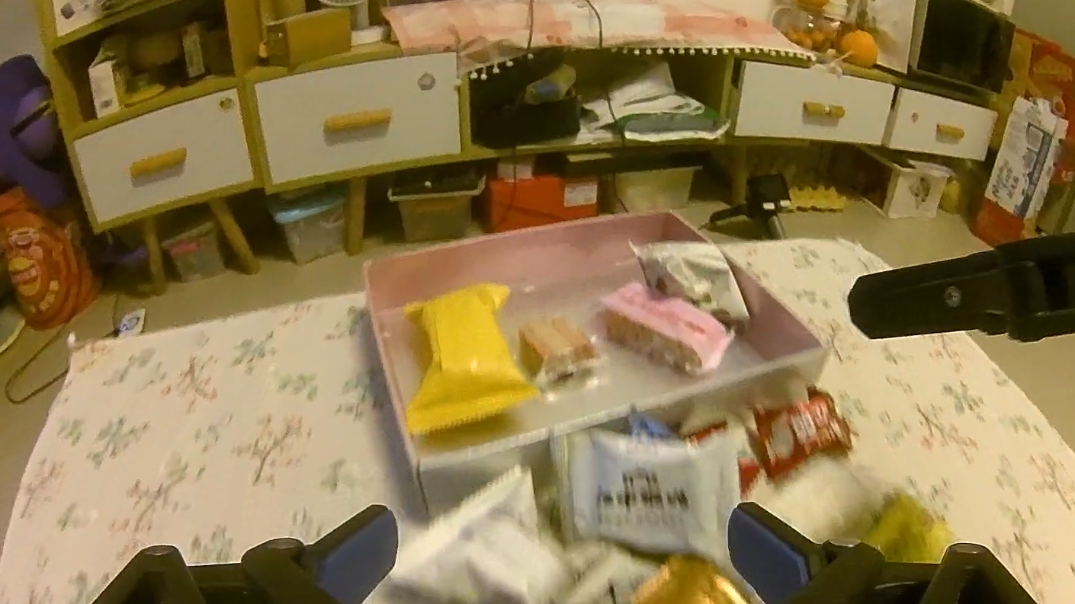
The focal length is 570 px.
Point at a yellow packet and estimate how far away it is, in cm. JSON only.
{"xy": [472, 379], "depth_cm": 31.1}
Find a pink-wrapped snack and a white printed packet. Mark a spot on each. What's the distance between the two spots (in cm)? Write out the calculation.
Pink-wrapped snack: pixel (659, 327), depth: about 36.2 cm
White printed packet: pixel (654, 496), depth: about 24.0 cm
Offset across the image: about 8.5 cm
Depth offset = 36.2 - 24.0 = 12.2 cm
Distance = sqrt(offset across the image^2 + depth offset^2) = sqrt(8.5^2 + 12.2^2) = 14.9 cm
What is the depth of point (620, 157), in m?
1.105
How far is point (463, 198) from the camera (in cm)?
108.6
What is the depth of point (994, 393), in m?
0.365
